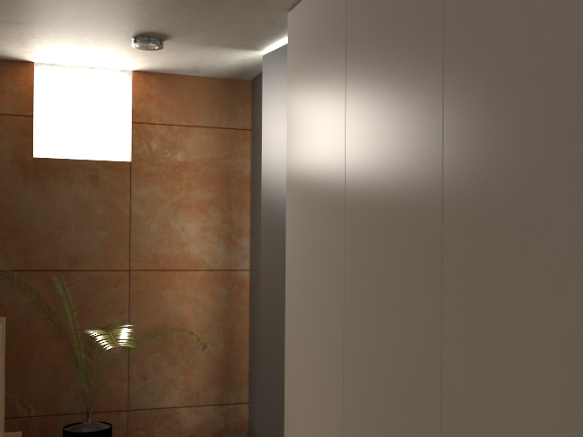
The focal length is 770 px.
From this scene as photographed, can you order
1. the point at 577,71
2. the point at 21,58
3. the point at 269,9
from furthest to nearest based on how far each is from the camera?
the point at 21,58, the point at 269,9, the point at 577,71

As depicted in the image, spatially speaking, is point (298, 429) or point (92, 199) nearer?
point (298, 429)

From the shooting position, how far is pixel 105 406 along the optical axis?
16.6 feet

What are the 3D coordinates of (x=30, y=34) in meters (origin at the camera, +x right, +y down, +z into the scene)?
(-1.43, -1.01, 4.36)

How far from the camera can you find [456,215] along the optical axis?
7.14ft

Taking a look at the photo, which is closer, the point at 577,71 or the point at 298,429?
the point at 577,71

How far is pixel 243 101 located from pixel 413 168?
3.10 m

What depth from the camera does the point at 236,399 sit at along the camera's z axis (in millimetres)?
5309

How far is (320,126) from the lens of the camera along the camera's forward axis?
332cm

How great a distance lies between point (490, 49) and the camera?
2.02 m

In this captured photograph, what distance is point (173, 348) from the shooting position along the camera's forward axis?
5197 millimetres

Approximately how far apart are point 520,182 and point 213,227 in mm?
3603

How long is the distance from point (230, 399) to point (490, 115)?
3.74 m

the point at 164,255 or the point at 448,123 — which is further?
the point at 164,255

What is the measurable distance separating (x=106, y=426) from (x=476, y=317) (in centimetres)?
328

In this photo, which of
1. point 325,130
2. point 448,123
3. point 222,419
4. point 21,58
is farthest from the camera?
point 222,419

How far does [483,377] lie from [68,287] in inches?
141

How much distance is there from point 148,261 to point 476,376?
3444mm

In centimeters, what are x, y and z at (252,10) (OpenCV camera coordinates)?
(-19, -102, 383)

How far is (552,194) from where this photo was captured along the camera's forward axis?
69.0 inches

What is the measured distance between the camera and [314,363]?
131 inches

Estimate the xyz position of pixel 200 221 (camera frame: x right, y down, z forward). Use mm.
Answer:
(-615, 25, 5280)

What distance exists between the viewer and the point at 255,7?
3.78 m
